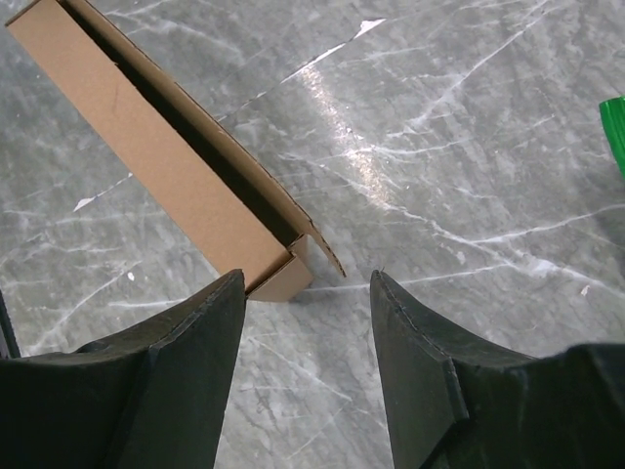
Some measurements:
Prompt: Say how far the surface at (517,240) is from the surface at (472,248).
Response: 32 mm

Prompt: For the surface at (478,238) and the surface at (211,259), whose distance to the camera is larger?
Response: The surface at (478,238)

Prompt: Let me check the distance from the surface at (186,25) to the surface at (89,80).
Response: 196 mm

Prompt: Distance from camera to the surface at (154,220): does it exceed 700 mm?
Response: No

